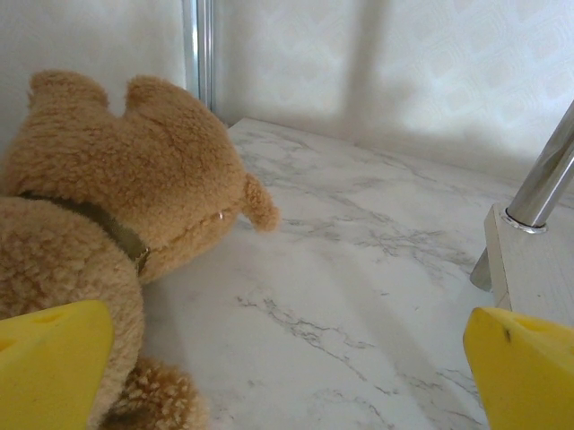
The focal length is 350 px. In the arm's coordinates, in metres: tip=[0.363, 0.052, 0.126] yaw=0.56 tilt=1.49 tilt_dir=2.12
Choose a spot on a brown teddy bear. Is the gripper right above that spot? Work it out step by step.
Brown teddy bear: pixel (114, 199)
Going straight down, the gripper lands: below the image
Error right in the image ≈ -0.090 m
Error up in the image ≈ 0.092 m
Image right, in the arm's axes = (cos(yaw), sin(yaw)) = (cos(0.56), sin(0.56)) = (0.847, 0.531)
Image up, in the arm's axes = (-sin(yaw), cos(yaw)) = (-0.531, 0.847)
Move = error right × image right + error up × image up = -0.090 × (0.847, 0.531) + 0.092 × (-0.531, 0.847) = (-0.125, 0.030) m
New position = tip + move = (0.363, 0.052) + (-0.125, 0.030) = (0.238, 0.082) m
Distance to move = √((-0.125)² + 0.030²) = 0.129 m
Lined up (within 0.02 m)? 0.129 ≥ 0.02, so no
